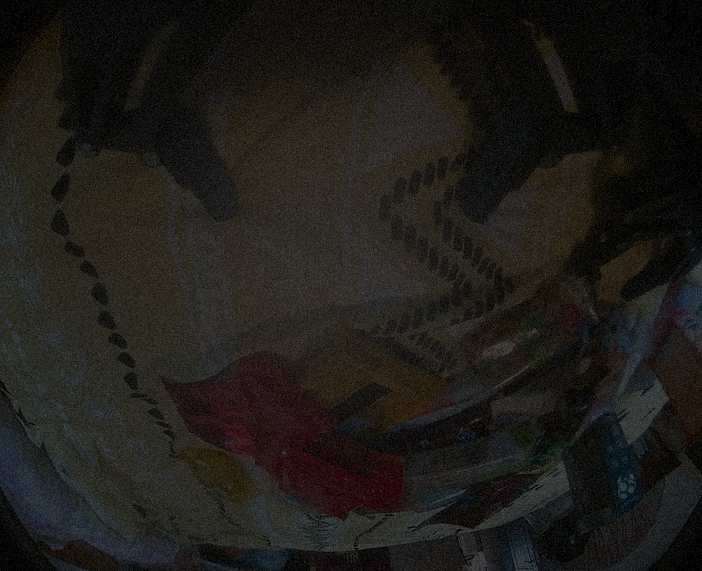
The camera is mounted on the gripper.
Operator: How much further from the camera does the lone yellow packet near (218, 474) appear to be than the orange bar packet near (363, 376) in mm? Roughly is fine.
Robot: ~72 mm
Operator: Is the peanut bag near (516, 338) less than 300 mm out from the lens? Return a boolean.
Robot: True
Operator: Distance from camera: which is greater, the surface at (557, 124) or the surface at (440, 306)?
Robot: The surface at (440, 306)
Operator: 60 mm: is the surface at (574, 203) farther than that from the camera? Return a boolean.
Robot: True
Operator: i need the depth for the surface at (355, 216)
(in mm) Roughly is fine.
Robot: ~98 mm
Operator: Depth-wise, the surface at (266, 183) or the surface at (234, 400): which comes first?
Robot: The surface at (266, 183)
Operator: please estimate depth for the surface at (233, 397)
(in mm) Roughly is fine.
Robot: ~136 mm
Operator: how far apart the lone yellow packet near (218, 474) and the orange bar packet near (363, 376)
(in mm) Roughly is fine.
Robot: ~212 mm
